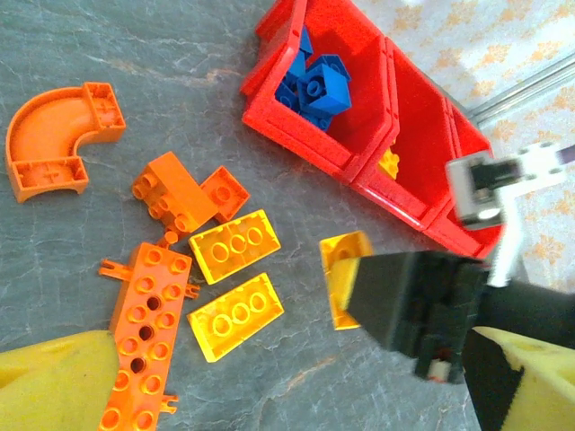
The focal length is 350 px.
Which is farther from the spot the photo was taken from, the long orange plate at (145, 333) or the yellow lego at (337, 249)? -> the yellow lego
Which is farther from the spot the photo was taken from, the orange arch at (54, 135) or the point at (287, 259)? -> the point at (287, 259)
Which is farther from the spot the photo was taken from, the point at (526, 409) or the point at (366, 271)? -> the point at (366, 271)
